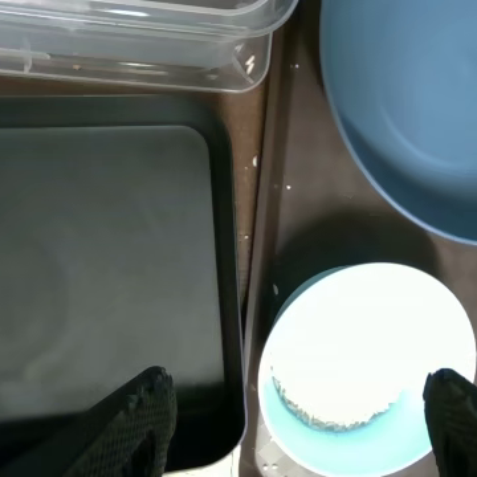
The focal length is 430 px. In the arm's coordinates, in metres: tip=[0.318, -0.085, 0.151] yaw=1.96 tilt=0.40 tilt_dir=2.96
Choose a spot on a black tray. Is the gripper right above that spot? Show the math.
Black tray: pixel (35, 187)
Where the gripper would land: (236, 264)
Offset right in the picture ≈ -0.104 m
Offset up in the picture ≈ 0.042 m
Picture right, in the arm's axes = (cos(yaw), sin(yaw)) = (cos(1.96), sin(1.96)) = (-0.379, 0.925)
Picture up, in the arm's axes = (-sin(yaw), cos(yaw)) = (-0.925, -0.379)
Move = offset right · picture right + offset up · picture up = -0.104 · (-0.379, 0.925) + 0.042 · (-0.925, -0.379) = (0.001, -0.112) m
New position = tip + move = (0.318, -0.085) + (0.001, -0.112) = (0.319, -0.197) m
Distance to move = √(0.001² + (-0.112)²) = 0.112 m
Lined up (within 0.02 m)? 0.112 ≥ 0.02, so no
